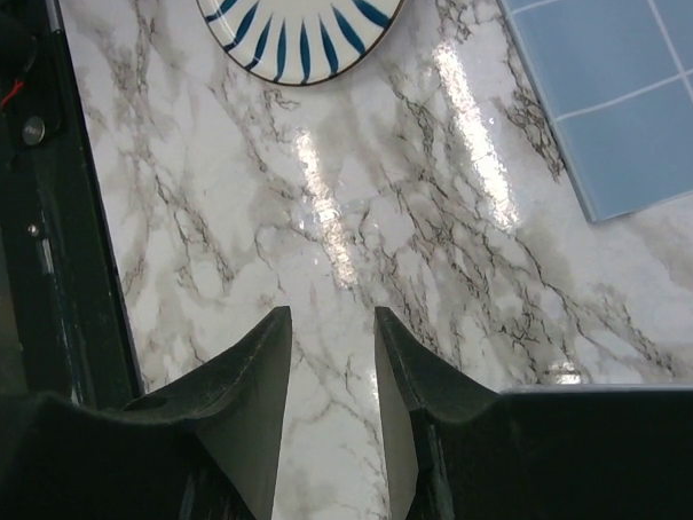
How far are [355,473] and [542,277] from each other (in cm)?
19.7

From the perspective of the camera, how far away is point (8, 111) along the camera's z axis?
470 mm

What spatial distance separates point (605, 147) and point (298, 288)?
238 mm

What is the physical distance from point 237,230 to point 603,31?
0.304 m

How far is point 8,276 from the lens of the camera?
46.4cm

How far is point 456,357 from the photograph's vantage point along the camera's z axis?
1.038 ft

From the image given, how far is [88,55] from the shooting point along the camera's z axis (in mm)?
447

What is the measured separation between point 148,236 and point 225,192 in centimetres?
8.9

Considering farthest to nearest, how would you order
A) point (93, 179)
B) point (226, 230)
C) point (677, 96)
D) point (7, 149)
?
point (7, 149), point (93, 179), point (226, 230), point (677, 96)

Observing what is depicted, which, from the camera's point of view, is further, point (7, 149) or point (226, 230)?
point (7, 149)

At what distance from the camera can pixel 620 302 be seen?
0.932 feet

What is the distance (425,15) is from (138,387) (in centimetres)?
39.7

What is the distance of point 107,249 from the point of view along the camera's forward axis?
432 mm

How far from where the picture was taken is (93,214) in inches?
17.11

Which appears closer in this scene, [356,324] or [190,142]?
[356,324]

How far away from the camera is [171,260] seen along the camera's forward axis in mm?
401

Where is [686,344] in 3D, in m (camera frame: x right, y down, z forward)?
(0.209, 0.052, 0.271)

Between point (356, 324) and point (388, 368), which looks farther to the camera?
point (356, 324)

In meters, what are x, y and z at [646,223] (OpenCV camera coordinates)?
(0.191, -0.023, 0.281)

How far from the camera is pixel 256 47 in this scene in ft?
1.224

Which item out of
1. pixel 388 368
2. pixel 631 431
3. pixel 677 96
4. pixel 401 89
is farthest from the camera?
pixel 401 89

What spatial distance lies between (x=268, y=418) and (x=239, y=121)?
32.5 centimetres

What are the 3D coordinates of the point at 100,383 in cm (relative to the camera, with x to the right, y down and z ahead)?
(-23.2, 11.6, 42.1)
